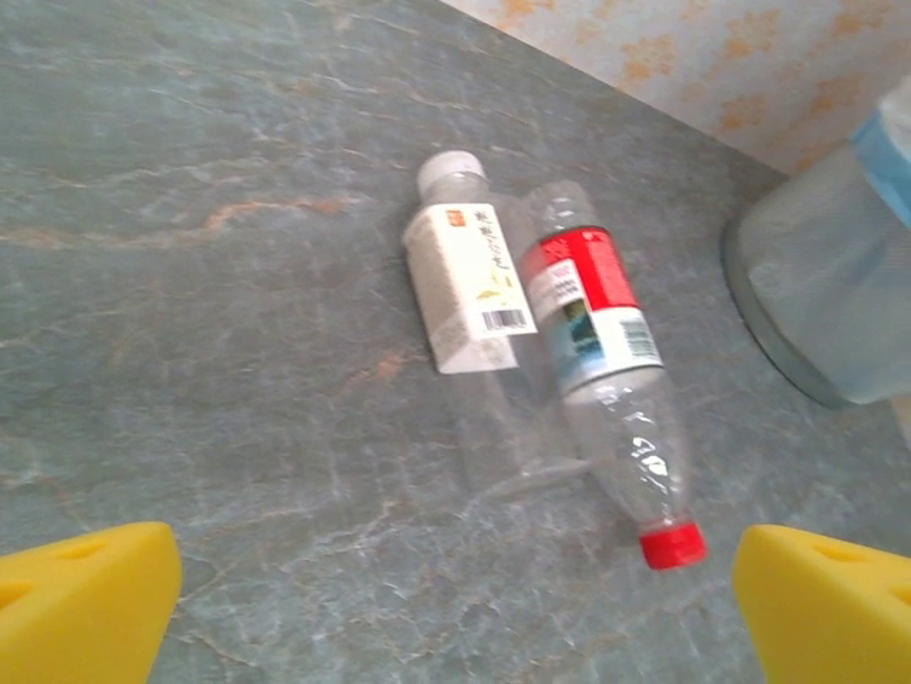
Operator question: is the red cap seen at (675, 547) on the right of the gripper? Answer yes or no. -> yes
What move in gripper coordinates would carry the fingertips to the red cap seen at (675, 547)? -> right: 4.4 inches, then down: 5.8 inches, then forward: 5.6 inches
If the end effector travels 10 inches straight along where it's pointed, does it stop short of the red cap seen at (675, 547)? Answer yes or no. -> no
